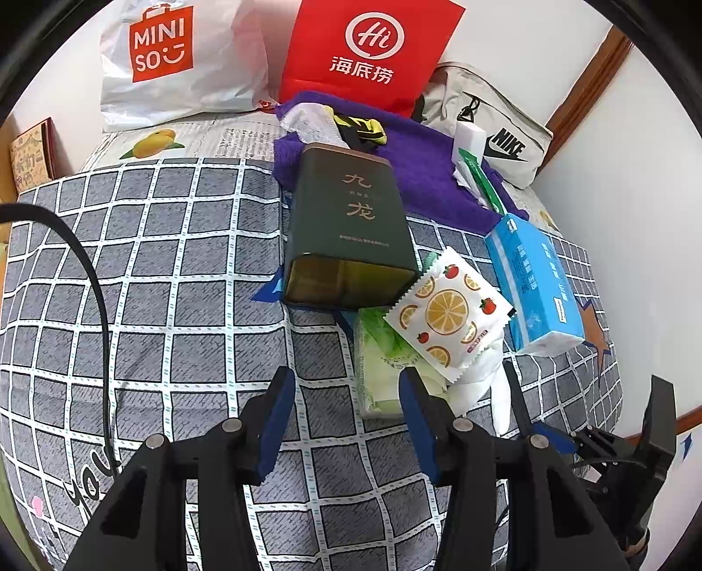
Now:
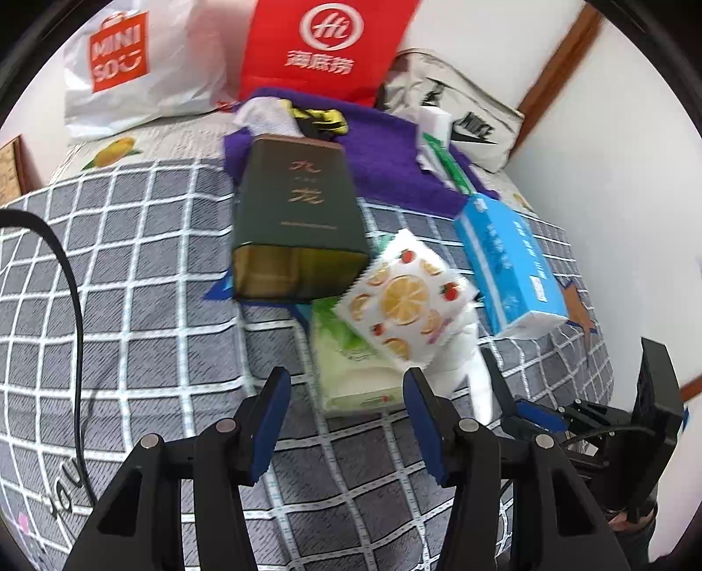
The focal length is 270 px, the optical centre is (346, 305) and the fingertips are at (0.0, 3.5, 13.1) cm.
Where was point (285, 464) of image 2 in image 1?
[325, 460]
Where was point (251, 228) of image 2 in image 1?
[309, 239]
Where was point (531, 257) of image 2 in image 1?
[556, 279]
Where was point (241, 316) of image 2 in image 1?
[288, 319]
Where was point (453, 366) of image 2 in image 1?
[480, 377]
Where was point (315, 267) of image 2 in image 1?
[361, 278]
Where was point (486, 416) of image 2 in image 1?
[504, 427]
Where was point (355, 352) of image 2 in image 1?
[397, 360]
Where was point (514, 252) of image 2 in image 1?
[540, 273]
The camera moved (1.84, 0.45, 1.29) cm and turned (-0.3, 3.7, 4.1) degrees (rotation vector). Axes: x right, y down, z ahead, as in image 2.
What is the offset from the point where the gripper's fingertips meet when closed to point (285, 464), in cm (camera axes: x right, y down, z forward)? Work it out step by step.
Same point in image 1: (325, 460)
Lens distortion: too large to triangulate
Depth by eye: about 12.8 cm
Right of the camera: about -3.4 cm
Down from the camera: about 8.8 cm
From the fingertips = (right, down, depth) - fingertips = (-3.4, 8.8, 12.8) - (0.0, 3.5, 13.1) = (-3.4, 5.3, -0.3) cm
Would the fingertips close on that exact spot? no
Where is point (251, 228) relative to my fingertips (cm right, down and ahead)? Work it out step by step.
Same point in image 1: (309, 239)
Lens distortion: too large to triangulate
Depth by eye: about 13.0 cm
Right of the camera: about -4.9 cm
Down from the camera: about -4.0 cm
From the fingertips = (right, down, depth) - fingertips = (-4.9, -4.0, 13.0) - (0.0, 3.5, 13.1) = (-4.9, -7.5, -0.1) cm
Would the fingertips close on that exact spot? no
